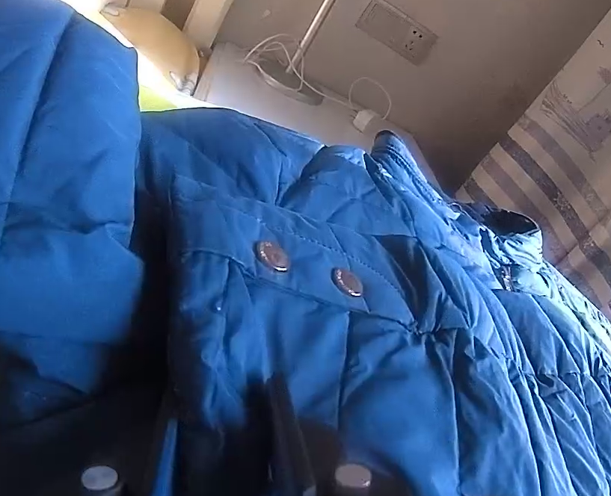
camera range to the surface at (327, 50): 38 in.
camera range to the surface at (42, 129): 5 in.
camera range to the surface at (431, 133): 43 in.
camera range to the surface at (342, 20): 36 in.
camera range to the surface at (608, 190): 29 in.
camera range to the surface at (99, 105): 5 in.
